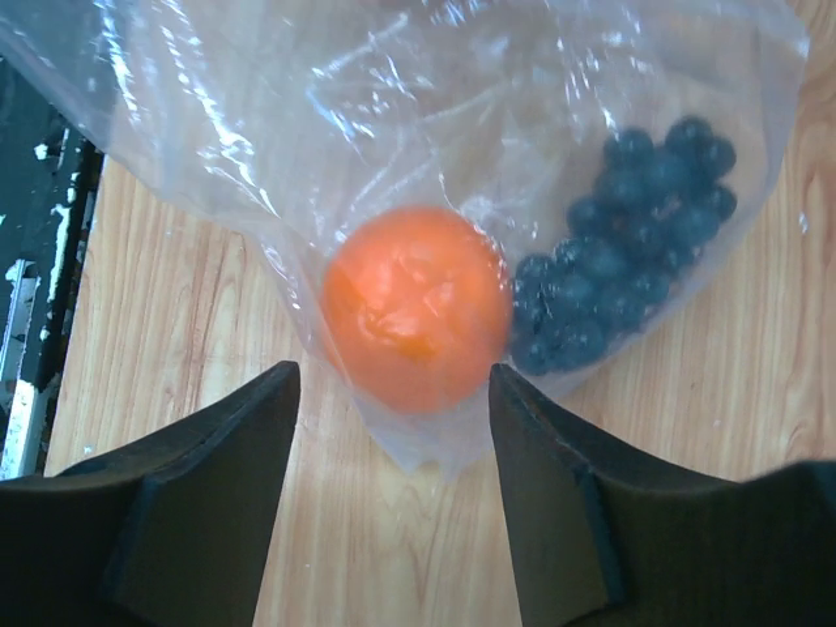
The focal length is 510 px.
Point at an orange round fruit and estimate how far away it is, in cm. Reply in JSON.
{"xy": [416, 299], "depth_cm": 18.9}
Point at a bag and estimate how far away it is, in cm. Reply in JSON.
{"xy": [472, 186], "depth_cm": 25.3}
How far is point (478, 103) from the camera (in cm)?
25.7
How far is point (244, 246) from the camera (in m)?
0.25
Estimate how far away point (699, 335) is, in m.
0.25
